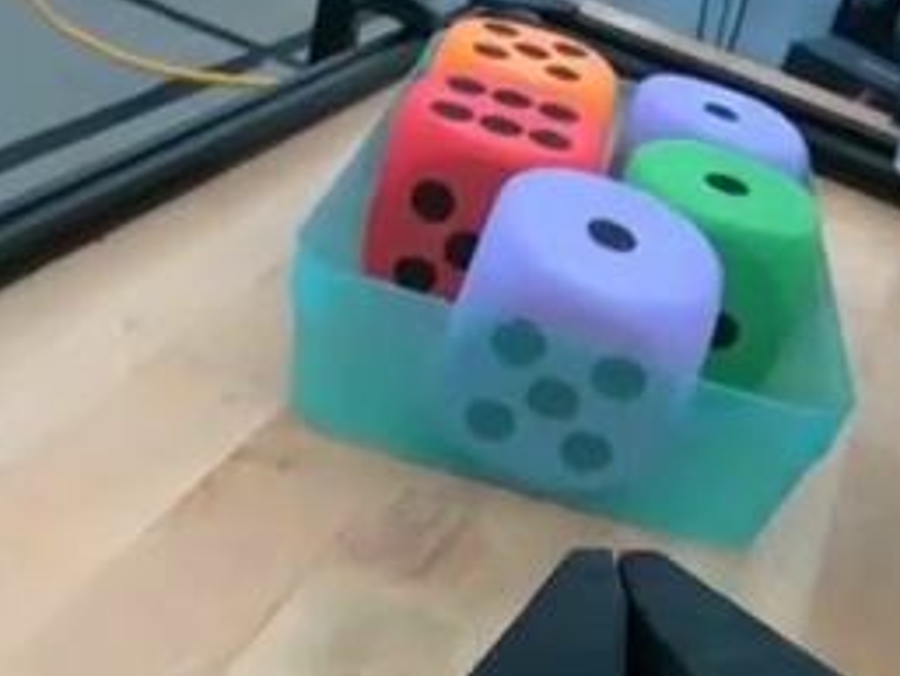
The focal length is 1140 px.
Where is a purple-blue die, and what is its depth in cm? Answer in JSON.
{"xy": [590, 288], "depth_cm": 33.5}
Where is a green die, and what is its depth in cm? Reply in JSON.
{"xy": [747, 204], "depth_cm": 41.8}
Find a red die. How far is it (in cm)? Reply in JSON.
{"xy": [481, 131], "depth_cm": 40.9}
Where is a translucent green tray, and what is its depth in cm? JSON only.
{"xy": [747, 443], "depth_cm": 35.0}
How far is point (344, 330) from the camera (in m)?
0.352
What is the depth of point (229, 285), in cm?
43.3
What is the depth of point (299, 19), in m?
2.939
